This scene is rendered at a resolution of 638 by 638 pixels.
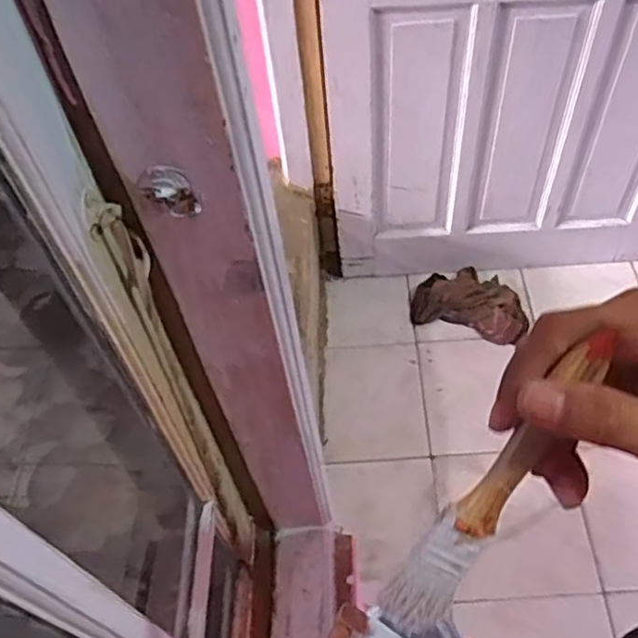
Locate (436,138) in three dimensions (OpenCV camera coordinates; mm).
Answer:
(259, -398, 1436)

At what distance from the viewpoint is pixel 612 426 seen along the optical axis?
238mm

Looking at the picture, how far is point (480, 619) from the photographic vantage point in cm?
127.5

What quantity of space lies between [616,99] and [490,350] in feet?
2.088

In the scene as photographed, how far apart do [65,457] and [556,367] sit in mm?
1104

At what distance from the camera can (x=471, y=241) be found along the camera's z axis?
5.536 feet

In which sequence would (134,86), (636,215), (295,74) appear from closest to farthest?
(134,86) → (295,74) → (636,215)

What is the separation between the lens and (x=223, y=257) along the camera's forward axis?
1.432 ft

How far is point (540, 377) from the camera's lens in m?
0.253

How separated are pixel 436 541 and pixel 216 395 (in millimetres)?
345

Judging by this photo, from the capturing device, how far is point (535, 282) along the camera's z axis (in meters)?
1.719

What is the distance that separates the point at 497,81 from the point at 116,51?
117.4cm

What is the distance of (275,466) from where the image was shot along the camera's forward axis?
0.713 m

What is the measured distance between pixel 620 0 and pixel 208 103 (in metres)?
1.122

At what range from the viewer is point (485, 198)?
158.8 cm

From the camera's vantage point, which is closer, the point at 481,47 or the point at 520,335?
the point at 481,47

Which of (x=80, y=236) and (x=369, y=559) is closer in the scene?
(x=80, y=236)

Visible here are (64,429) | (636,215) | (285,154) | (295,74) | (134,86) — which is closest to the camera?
(134,86)

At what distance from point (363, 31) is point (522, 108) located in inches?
16.06

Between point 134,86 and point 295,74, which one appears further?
point 295,74

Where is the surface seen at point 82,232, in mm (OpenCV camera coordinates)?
(-124, -45, 356)

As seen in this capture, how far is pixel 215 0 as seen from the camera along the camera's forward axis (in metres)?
0.302

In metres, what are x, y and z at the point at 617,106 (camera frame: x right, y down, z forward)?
(0.651, -0.463, 1.400)
